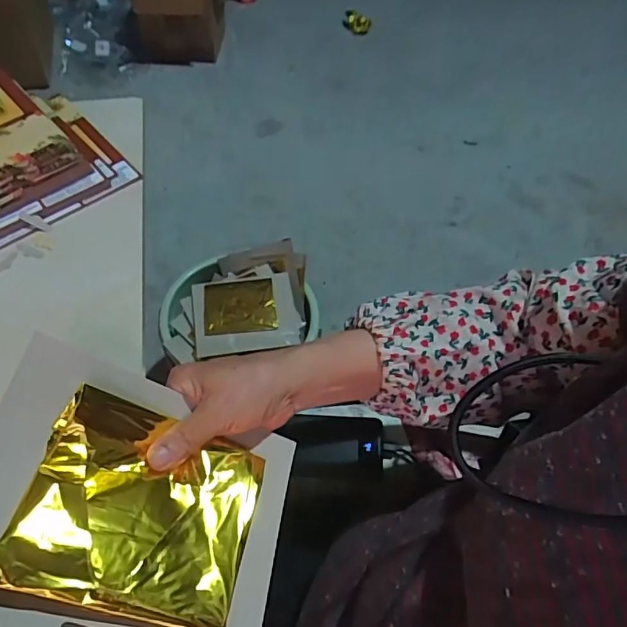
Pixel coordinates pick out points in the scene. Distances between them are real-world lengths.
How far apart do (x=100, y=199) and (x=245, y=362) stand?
223mm

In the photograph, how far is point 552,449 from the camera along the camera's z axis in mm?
271

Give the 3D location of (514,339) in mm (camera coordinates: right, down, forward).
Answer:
(144, 22, 396)

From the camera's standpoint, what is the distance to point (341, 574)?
407 millimetres

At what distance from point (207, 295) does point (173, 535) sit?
28.36 inches

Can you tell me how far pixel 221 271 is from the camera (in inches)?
41.50

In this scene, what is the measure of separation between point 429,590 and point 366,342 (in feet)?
0.549

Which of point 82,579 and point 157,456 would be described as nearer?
point 82,579

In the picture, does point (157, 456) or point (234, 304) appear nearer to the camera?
point (157, 456)

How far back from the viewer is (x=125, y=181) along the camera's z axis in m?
0.455

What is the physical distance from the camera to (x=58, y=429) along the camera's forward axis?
11.22 inches

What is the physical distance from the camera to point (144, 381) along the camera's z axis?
319 mm

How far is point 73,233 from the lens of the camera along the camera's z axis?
418 mm

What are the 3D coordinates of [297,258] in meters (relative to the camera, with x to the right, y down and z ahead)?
(-0.040, -0.105, 1.033)

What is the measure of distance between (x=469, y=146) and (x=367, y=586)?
6.301 feet

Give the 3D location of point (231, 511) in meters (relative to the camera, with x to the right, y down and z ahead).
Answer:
(-0.053, 0.127, 0.307)

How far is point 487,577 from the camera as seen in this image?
0.855ft

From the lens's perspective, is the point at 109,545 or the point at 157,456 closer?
the point at 109,545

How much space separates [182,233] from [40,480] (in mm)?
1254

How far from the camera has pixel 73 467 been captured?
11.09 inches

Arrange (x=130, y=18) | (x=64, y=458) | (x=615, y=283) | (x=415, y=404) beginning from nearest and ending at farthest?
(x=64, y=458) → (x=615, y=283) → (x=415, y=404) → (x=130, y=18)

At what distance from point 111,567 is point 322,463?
0.367 meters

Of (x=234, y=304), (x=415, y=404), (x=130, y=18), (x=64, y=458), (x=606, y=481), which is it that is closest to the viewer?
(x=606, y=481)
